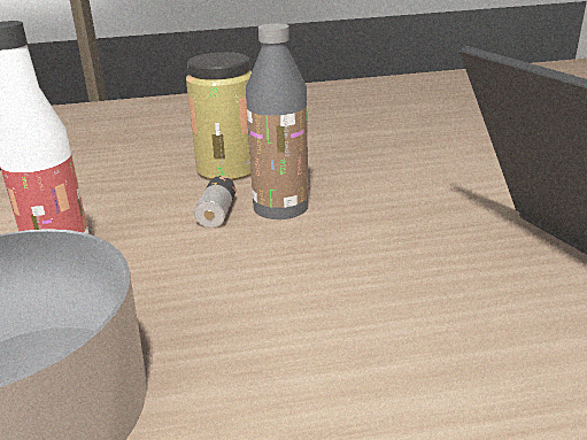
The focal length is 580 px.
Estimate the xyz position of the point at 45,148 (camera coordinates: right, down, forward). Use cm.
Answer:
(-20.8, -6.0, 47.8)

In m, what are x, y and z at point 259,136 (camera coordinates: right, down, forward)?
(-0.036, -0.086, 0.589)

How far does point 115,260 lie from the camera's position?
0.411 meters

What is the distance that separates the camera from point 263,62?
56.3cm

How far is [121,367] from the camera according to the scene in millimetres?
362

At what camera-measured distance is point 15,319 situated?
18.18 inches

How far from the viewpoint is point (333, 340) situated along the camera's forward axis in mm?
463

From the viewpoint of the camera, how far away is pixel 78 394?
33.1 centimetres

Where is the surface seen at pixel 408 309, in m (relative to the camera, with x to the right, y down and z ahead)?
(0.096, 0.075, 0.494)

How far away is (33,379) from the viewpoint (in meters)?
0.305

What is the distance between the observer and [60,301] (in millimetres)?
464

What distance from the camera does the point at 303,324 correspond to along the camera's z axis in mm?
480
